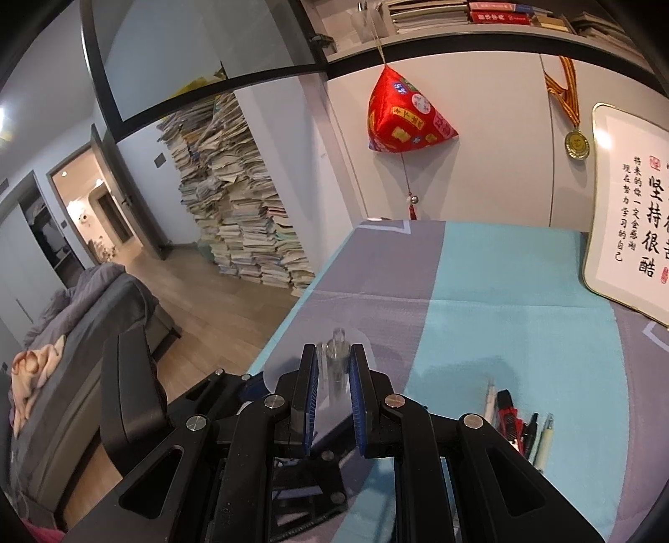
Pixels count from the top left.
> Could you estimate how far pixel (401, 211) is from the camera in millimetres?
669
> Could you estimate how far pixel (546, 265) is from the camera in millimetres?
256
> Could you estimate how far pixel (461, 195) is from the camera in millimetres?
543
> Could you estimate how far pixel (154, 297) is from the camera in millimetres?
1175
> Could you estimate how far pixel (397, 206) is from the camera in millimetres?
663
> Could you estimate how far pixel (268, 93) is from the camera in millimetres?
515
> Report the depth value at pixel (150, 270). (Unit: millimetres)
2516
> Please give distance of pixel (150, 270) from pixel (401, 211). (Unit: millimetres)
2995
